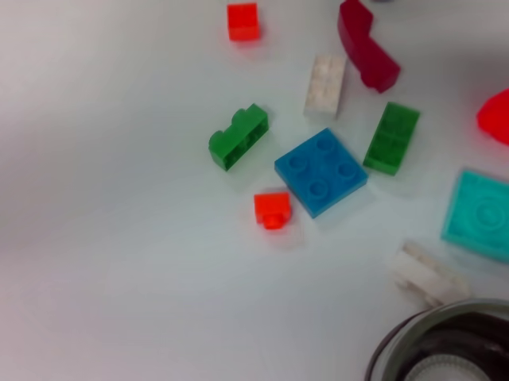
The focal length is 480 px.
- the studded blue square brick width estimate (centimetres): 3.1
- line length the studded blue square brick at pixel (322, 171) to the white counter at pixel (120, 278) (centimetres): 10.0
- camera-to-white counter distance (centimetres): 21.2
